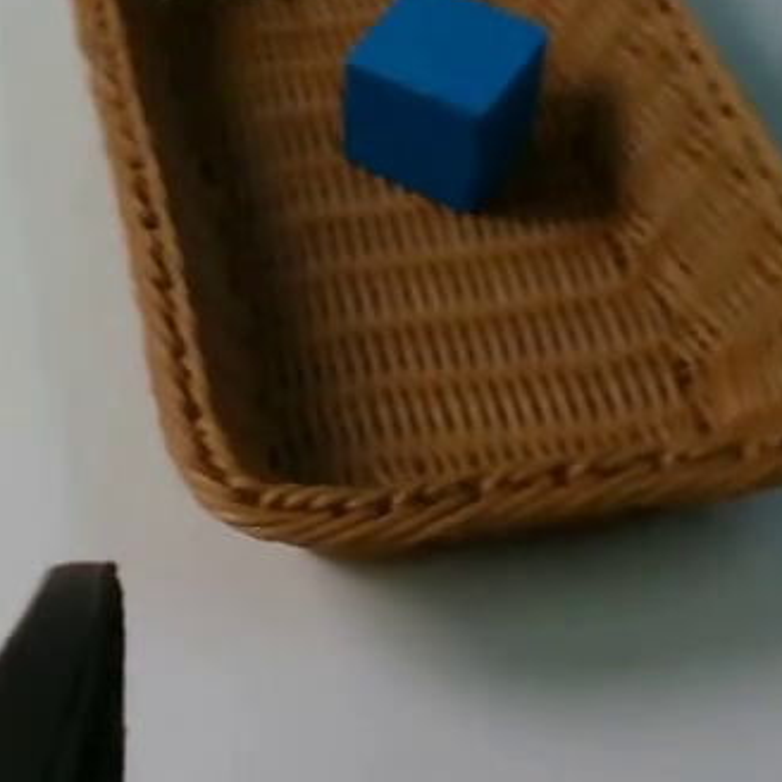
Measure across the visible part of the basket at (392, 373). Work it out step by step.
Real span ≈ 19.7 cm
Edges: (126, 235), (744, 105)
Span in the image = √((744 − 126)² + (235 − 105)²) = 632 px
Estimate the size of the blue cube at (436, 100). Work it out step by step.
Real span ≈ 6.8 cm
Edges: (400, 185), (479, 1)
Span in the image = √((479 − 400)² + (185 − 1)²) = 200 px
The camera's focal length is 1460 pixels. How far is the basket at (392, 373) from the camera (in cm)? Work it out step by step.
Depth = focal length × real span / span in the image = 1460 × 19.7 / 632 = 45.5 cm
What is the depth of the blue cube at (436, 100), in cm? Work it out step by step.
Depth = focal length × real span / span in the image = 1460 × 6.8 / 200 = 49.6 cm
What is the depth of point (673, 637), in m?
0.417
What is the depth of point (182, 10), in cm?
58.3
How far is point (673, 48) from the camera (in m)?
0.480
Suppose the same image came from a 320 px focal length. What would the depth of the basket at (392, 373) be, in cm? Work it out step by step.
Depth = focal length × real span / span in the image = 320 × 19.7 / 632 = 10.0 cm
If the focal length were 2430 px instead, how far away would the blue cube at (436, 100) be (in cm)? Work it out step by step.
Depth = focal length × real span / span in the image = 2430 × 6.8 / 200 = 82.6 cm
